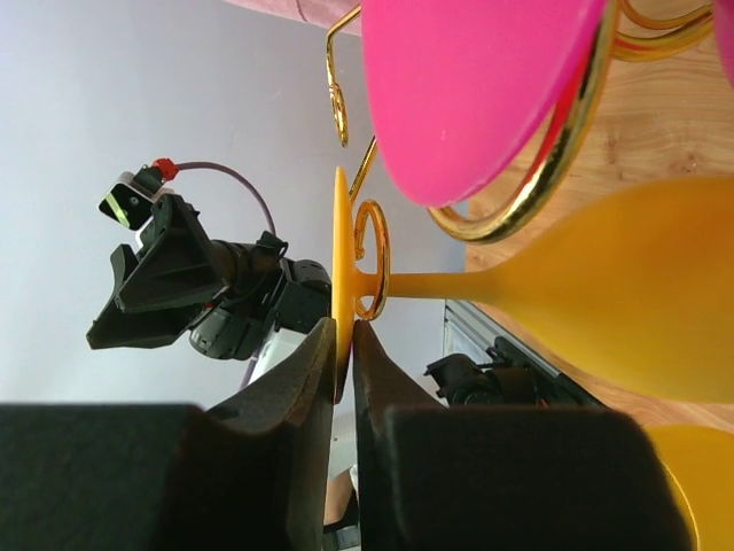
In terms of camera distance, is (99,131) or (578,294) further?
(99,131)

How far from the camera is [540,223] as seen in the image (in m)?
0.601

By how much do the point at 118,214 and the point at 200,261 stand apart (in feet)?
0.376

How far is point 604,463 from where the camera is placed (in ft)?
0.101

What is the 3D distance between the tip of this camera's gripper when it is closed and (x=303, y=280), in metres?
0.327

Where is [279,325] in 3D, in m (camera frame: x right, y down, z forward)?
(-0.090, 0.056, 0.477)

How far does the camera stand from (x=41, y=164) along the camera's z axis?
0.675 m

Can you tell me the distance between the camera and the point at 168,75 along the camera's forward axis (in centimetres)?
68.2

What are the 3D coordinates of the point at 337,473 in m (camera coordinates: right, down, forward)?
(-0.033, 0.259, 0.574)

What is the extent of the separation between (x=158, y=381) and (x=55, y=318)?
0.204m

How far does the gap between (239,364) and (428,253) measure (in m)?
0.427

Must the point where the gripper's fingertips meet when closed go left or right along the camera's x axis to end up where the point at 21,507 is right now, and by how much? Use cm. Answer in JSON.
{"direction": "left", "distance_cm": 1.6}

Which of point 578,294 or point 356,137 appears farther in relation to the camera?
point 356,137

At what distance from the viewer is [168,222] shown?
0.360 meters

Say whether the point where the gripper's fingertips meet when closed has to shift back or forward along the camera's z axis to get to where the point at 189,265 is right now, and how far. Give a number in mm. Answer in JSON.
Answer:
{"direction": "forward", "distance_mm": 210}

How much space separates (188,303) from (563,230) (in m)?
0.287

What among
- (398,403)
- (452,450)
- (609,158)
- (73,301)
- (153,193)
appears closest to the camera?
(452,450)

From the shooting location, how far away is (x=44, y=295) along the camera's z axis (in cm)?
73.5

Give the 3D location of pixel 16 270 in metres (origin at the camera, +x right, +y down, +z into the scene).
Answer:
(-0.561, -0.004, 0.713)

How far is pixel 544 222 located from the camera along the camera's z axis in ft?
1.944

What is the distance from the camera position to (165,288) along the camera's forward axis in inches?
12.95

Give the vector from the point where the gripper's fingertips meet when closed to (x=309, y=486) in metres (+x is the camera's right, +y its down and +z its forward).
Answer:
(-0.005, 0.023, -0.060)

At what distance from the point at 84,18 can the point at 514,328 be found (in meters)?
0.781

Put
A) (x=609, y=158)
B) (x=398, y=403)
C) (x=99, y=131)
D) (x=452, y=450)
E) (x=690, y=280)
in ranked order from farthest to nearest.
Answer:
(x=99, y=131) > (x=609, y=158) > (x=690, y=280) > (x=398, y=403) > (x=452, y=450)

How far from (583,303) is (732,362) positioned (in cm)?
4.5

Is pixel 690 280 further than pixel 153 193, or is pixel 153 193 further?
pixel 153 193

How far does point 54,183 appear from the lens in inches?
27.03
